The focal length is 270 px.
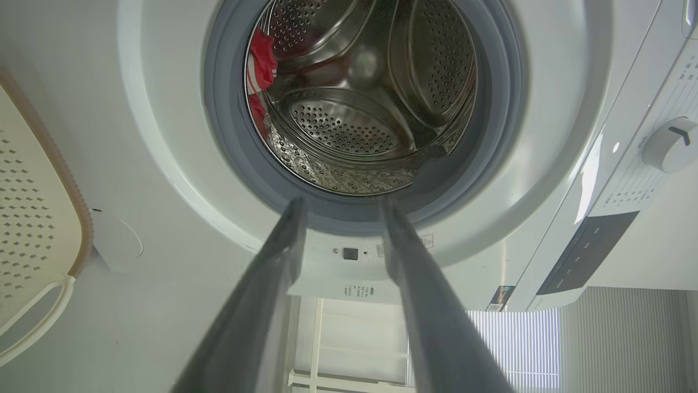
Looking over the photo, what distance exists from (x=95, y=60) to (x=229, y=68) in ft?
0.466

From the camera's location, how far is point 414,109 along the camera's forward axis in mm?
669

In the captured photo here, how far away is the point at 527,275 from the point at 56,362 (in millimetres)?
780

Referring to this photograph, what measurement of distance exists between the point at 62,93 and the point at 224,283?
0.346 metres

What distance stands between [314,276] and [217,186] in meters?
0.200

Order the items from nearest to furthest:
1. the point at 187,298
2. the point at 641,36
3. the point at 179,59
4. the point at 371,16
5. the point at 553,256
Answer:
the point at 641,36 → the point at 179,59 → the point at 553,256 → the point at 371,16 → the point at 187,298

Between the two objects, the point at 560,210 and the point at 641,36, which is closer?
the point at 641,36

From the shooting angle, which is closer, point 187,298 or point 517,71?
point 517,71

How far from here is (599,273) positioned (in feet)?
1.293

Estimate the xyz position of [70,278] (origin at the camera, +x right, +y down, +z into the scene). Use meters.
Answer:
(-0.339, 0.109, 0.314)

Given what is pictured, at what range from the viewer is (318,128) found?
2.440ft

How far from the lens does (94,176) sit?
0.366 metres

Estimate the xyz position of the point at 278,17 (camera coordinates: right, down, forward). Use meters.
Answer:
(-0.157, -0.393, 0.606)

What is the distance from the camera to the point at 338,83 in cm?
66.3

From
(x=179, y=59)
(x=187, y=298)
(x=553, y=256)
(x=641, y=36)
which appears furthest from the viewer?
(x=187, y=298)

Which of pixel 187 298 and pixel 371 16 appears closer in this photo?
pixel 371 16

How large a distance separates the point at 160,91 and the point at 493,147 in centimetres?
38.8

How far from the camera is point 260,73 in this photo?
0.406 m

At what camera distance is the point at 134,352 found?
59.3 centimetres

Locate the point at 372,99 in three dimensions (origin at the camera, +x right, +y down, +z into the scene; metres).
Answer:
(0.065, -0.228, 0.678)

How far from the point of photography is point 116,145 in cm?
33.2

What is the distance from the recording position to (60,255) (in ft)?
1.063

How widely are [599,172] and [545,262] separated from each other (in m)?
0.147
